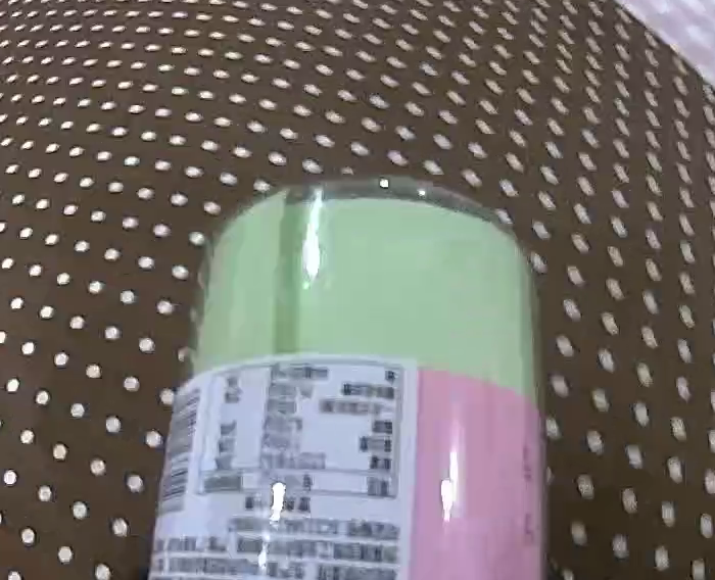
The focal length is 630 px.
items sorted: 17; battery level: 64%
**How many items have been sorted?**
17 items have been sorted.

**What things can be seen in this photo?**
A wrapped cylindrical container, polka-dot fabric

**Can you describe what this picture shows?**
A shiny cylindrical container with green and pink sections and a white printed label is seen against dark brown fabric with white polka dots.

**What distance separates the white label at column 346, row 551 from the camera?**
It's roughly 7 cm from the lens.

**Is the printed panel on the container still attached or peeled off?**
The printed panel is still attached to the container.

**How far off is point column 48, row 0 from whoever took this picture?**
Depth: 25 cm.

